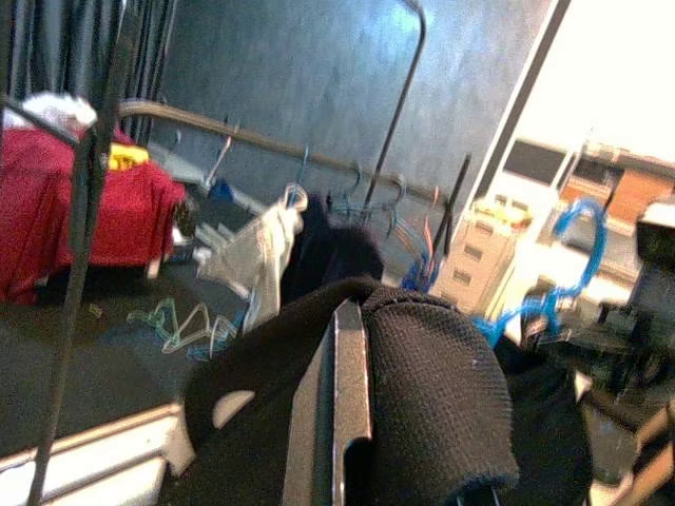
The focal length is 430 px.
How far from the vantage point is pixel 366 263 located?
836 mm

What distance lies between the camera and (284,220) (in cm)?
79.0

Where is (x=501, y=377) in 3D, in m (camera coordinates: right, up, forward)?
(0.033, -0.026, 0.087)

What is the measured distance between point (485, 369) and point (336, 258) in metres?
0.784

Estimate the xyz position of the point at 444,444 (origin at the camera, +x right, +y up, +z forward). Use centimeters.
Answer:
(1.5, -2.9, 6.4)

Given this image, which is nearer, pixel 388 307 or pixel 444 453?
pixel 444 453

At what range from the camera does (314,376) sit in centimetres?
8.2

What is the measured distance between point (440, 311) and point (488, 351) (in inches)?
0.51

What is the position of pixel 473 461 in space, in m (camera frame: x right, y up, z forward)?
(0.019, -0.030, 0.062)

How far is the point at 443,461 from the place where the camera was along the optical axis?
0.062 metres

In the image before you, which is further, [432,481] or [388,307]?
[388,307]

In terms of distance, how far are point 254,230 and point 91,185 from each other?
0.264 meters

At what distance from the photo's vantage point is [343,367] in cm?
7.9

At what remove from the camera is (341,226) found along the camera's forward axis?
87.3cm

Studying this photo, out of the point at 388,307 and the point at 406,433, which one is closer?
the point at 406,433

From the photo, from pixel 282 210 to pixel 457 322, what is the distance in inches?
28.89

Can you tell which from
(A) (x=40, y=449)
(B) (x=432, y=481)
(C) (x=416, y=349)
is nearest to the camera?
(B) (x=432, y=481)

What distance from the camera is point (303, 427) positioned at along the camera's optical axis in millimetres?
74

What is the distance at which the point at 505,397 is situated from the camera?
3.19 inches

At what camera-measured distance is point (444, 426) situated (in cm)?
6.7

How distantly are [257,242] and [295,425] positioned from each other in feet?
2.289

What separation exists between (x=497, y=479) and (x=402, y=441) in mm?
14

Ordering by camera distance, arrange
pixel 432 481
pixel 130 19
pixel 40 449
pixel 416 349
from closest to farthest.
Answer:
1. pixel 432 481
2. pixel 416 349
3. pixel 130 19
4. pixel 40 449
